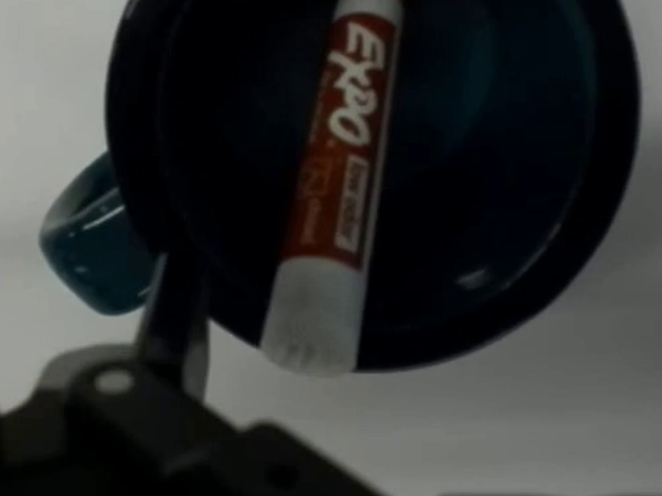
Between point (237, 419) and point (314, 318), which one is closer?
point (314, 318)

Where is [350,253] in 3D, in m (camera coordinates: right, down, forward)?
(0.003, 0.001, 0.184)

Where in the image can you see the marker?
[343,144]

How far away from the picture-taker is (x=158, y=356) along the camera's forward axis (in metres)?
0.124

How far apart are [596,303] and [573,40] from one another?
0.136 meters

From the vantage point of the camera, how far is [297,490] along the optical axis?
9.1cm

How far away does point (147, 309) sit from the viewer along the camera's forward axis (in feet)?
0.444

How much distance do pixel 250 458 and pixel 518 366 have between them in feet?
0.739

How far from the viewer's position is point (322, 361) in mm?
181

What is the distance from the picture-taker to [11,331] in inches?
11.57

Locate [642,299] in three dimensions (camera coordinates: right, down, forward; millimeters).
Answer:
(95, 16, 303)

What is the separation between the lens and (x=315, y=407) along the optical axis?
1.019 ft

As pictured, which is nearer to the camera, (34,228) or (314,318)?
(314,318)

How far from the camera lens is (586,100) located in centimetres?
18.7

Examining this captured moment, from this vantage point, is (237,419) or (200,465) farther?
(237,419)

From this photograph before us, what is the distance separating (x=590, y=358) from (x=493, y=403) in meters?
0.033

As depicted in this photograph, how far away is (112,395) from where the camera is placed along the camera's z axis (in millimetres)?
112

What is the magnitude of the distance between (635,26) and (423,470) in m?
0.154
